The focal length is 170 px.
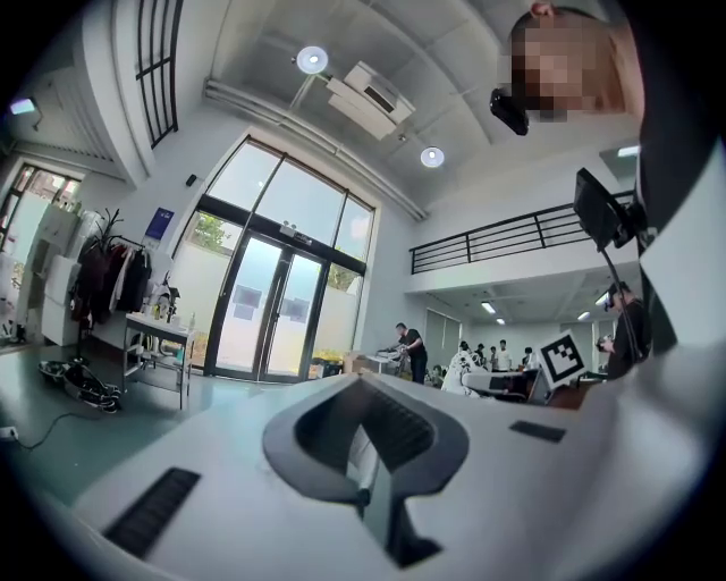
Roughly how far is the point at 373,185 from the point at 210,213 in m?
3.547

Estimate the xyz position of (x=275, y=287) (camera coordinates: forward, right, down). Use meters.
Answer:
(2.704, -1.448, -0.062)

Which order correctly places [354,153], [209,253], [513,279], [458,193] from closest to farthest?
1. [209,253]
2. [513,279]
3. [354,153]
4. [458,193]

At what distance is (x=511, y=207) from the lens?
2.723 m

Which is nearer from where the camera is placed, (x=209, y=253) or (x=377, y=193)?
(x=209, y=253)

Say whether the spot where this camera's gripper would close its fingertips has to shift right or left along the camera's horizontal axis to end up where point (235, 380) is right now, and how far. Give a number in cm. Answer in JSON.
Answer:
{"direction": "left", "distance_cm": 191.5}

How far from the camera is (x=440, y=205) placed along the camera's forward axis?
4202 mm

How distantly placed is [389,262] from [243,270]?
3.068m

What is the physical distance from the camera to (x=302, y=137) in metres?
2.731

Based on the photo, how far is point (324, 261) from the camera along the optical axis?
10.829 ft

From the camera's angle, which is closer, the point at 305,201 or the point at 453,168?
the point at 305,201

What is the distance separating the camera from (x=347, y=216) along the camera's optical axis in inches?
151.07

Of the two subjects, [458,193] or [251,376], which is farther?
[458,193]

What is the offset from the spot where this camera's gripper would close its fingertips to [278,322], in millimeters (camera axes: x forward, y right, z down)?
(2569, -1390, 473)

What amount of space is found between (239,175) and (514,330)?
30.418ft

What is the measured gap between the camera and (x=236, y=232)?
236.1cm

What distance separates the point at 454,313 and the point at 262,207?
684.3 centimetres

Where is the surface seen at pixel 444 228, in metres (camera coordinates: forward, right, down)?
(3.972, 2.103, -1.597)

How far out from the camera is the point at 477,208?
335.7cm

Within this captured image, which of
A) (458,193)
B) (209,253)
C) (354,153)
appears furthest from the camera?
(458,193)

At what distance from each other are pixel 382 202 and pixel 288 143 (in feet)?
8.522

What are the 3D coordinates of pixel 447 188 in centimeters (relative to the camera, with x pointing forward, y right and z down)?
(408.8, 241.0, -287.2)

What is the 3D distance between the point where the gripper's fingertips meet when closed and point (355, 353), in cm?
313.5

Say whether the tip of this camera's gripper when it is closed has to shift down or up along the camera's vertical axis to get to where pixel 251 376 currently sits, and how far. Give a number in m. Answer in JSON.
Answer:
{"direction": "down", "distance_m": 1.286}

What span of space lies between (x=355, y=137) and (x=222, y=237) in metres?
3.969

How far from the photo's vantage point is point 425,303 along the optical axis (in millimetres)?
4830

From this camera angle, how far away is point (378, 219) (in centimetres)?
406.8
